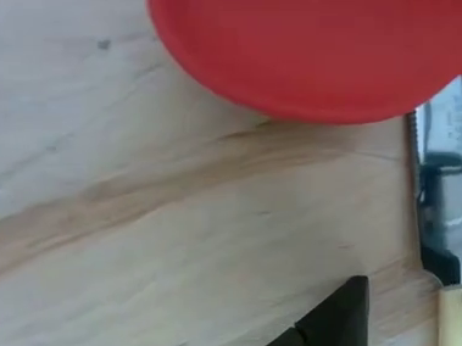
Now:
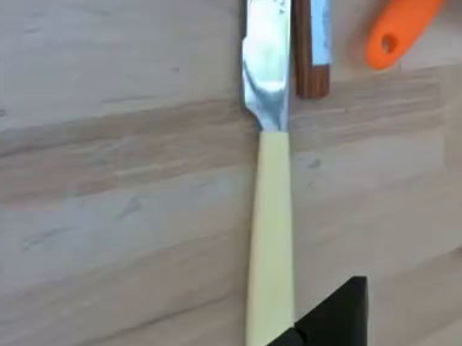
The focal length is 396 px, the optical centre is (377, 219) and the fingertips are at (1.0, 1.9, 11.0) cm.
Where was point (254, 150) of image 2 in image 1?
[434, 306]
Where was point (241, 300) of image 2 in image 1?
out of view
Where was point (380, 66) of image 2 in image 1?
out of view
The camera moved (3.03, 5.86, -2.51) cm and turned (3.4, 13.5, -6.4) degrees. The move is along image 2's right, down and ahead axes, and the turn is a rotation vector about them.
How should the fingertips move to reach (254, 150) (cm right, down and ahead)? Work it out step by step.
Same point in image 1: (434, 306)
Lens distortion: small
Corrected for the turn = (434, 306) rotated by (-3.4, -13.5, 6.4) degrees = (329, 331)
Disparity in y = 331 - 150 = 181 px
Pixels from centre = 331 - 219 = 112 px
Depth = (focal length * move down - pixels from centre * move ahead) / disparity = (396 * 5.86 - 112 * (-2.51)) / 181 = (2320.56 - (-281.12)) / 181 = 2601.68 / 181 = 14.4 cm
Right of the camera = (x - centre x) * depth / focal length = (254 - 377) * 14.4 / 396 = -4.5 cm
Down from the camera = (y - centre y) * depth / focal length = (150 - 219) * 14.4 / 396 = -2.5 cm
Offset = (right, down, depth) - fingertips = (-4.5, -2.5, 14.4) - (1.0, 1.9, 11.0) = (-5.5, -4.4, 3.4) cm
Would the fingertips close on that exact spot? no
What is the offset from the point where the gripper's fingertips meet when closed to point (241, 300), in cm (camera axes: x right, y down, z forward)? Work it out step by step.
Same point in image 1: out of view, so can't triangulate
Depth by eye ~ 15.7 cm
Right of the camera = (x - centre x) * depth / focal length = (241 - 377) * 15.7 / 396 = -5.4 cm
Down from the camera = (y - centre y) * depth / focal length = (300 - 219) * 15.7 / 396 = 3.2 cm
Offset = (right, down, depth) - fingertips = (-5.4, 3.2, 15.7) - (1.0, 1.9, 11.0) = (-6.4, 1.3, 4.7) cm
Would the fingertips close on that exact spot? no
